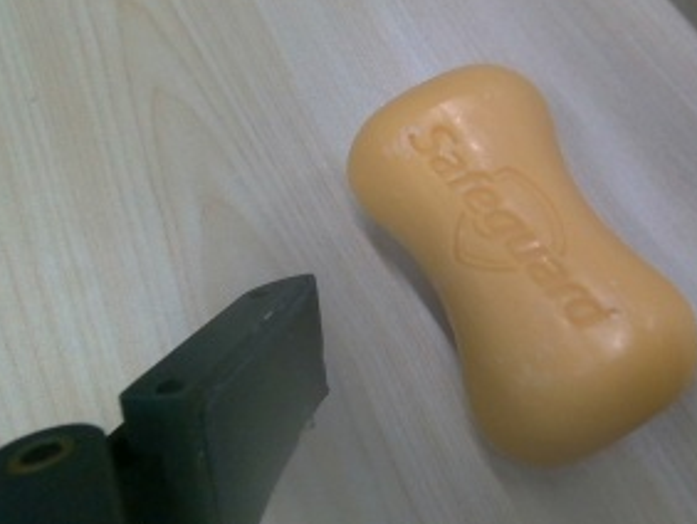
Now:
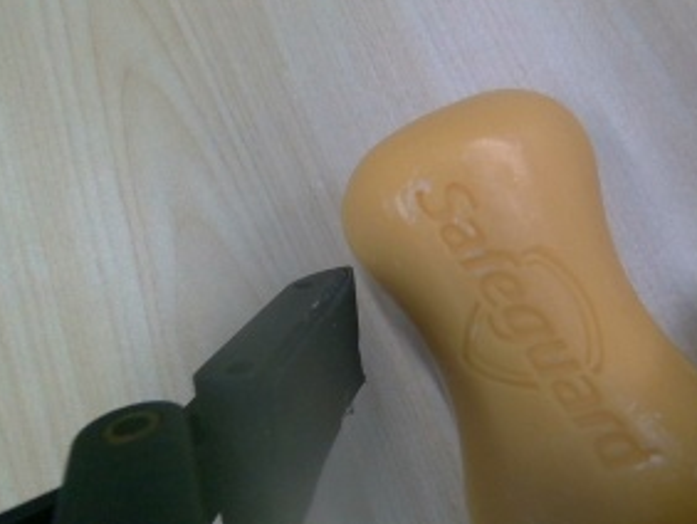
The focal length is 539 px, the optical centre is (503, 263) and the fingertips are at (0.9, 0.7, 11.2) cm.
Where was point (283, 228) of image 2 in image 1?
[294, 202]
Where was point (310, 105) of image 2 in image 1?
[313, 103]
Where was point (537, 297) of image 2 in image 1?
[510, 204]
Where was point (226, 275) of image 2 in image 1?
[247, 245]
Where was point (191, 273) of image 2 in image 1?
[217, 245]
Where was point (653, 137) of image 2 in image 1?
[598, 104]
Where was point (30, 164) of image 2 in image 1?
[73, 170]
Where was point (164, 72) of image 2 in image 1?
[188, 89]
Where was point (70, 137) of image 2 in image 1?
[108, 145]
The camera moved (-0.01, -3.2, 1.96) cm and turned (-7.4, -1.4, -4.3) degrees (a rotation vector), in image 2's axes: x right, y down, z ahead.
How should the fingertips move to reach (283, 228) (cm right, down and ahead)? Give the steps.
Same point in image 1: (294, 202)
Lens distortion: small
Without the rotation = (294, 202) rotated by (7.4, 1.4, 4.3) degrees = (312, 116)
Disparity in y = 116 - 228 = -112 px
Pixels from centre = 116 - 263 = -147 px
Depth = (focal length * move down - pixels from centre * move ahead) / disparity = (539 * (-3.2) - (-147) * 1.96) / (-112) = (-1724.8 - (-288.12)) / (-112) = -1436.68 / (-112) = 12.8 cm
Right of the camera = (x - centre x) * depth / focal length = (283 - 503) * 12.8 / 539 = -5.2 cm
Down from the camera = (y - centre y) * depth / focal length = (228 - 263) * 12.8 / 539 = -0.8 cm
Offset = (right, down, depth) - fingertips = (-5.2, -0.8, 12.8) - (0.9, 0.7, 11.2) = (-6.1, -1.5, 1.6) cm
Between the fingers? no
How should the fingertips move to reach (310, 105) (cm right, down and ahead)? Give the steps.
Same point in image 1: (313, 103)
Lens distortion: small
Without the rotation = (313, 103) rotated by (7.4, 1.4, 4.3) degrees = (334, 11)
Disparity in y = 11 - 105 = -94 px
Pixels from centre = 11 - 263 = -252 px
Depth = (focal length * move down - pixels from centre * move ahead) / disparity = (539 * (-3.2) - (-252) * 1.96) / (-94) = (-1724.8 - (-493.92)) / (-94) = -1230.88 / (-94) = 13.1 cm
Right of the camera = (x - centre x) * depth / focal length = (310 - 503) * 13.1 / 539 = -4.7 cm
Down from the camera = (y - centre y) * depth / focal length = (105 - 263) * 13.1 / 539 = -3.8 cm
Offset = (right, down, depth) - fingertips = (-4.7, -3.8, 13.1) - (0.9, 0.7, 11.2) = (-5.6, -4.5, 1.9) cm
Between the fingers? no
